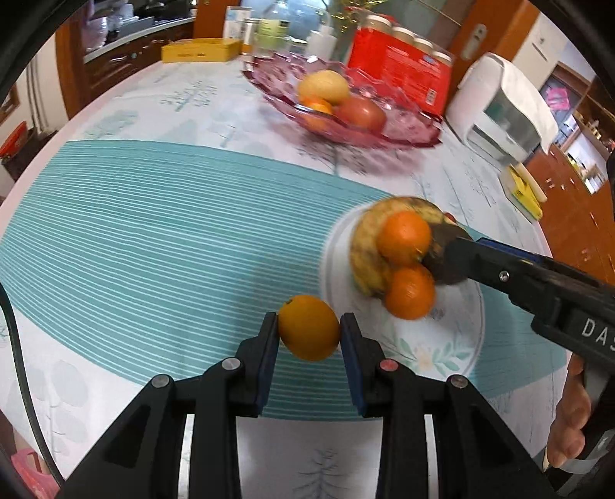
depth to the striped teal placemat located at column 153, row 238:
160 millimeters
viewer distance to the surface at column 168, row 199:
181 millimeters
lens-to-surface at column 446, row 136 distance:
463 millimeters
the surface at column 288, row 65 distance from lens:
295 millimeters
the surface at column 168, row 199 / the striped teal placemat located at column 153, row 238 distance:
41 millimeters
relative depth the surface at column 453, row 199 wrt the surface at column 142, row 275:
161 millimeters
